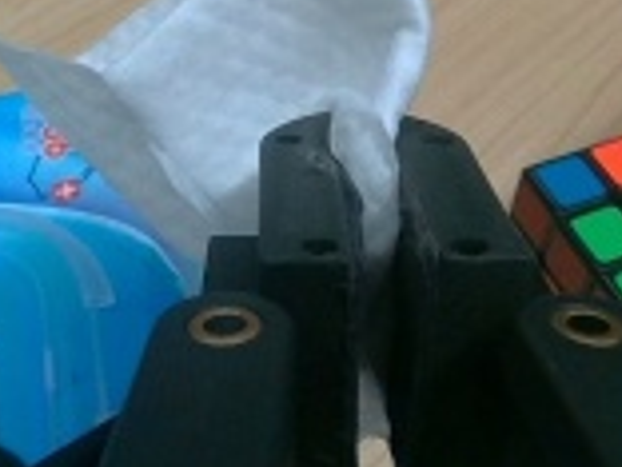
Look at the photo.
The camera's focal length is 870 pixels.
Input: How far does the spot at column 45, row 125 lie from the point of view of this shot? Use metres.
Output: The spot at column 45, row 125 appears at a camera distance of 0.228 m.
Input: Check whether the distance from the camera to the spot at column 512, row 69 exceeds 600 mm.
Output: no
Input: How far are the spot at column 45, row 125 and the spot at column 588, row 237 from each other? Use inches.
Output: Going straight from the spot at column 45, row 125 to the spot at column 588, row 237 covers 5.7 in.
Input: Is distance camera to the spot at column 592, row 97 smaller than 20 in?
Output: yes
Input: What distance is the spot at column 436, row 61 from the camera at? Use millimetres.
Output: The depth of the spot at column 436, row 61 is 343 mm.
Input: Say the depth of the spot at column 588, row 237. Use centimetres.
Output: Looking through the camera, the spot at column 588, row 237 is about 22.3 cm away.
